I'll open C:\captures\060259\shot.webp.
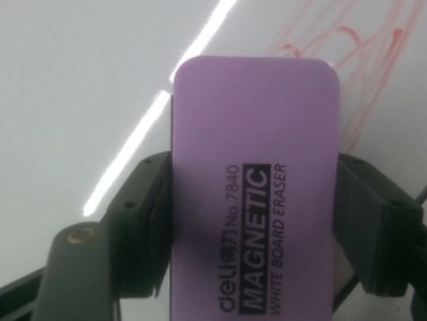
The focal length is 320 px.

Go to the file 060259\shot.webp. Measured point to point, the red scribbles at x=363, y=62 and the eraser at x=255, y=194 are 7.3 centimeters apart.
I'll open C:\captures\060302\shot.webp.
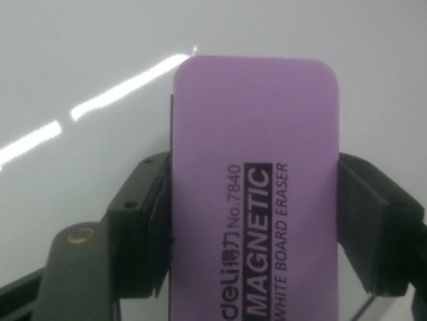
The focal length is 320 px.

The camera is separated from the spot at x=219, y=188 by 8.2 centimeters.
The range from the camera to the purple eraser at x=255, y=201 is 8.2 centimeters.
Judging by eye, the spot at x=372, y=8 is 21.5 centimeters from the camera.
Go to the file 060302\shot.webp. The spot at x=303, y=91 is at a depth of 8.3 centimeters.
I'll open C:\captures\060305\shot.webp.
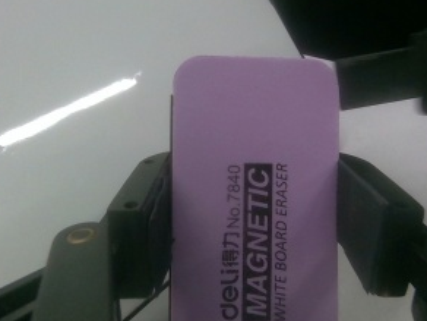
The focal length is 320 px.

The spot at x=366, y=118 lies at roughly 36.3 centimeters from the camera.
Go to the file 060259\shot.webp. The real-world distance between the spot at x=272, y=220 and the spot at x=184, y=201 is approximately 2.4 centimeters.
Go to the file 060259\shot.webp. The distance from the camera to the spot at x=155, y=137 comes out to 12.4 centimeters.
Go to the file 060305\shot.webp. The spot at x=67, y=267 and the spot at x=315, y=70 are 7.2 centimeters apart.
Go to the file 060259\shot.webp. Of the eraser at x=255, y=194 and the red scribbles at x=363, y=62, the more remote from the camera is the red scribbles.
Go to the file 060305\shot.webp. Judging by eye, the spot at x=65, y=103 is 18.3 centimeters from the camera.
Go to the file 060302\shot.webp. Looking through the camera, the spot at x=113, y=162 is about 14.3 centimeters away.
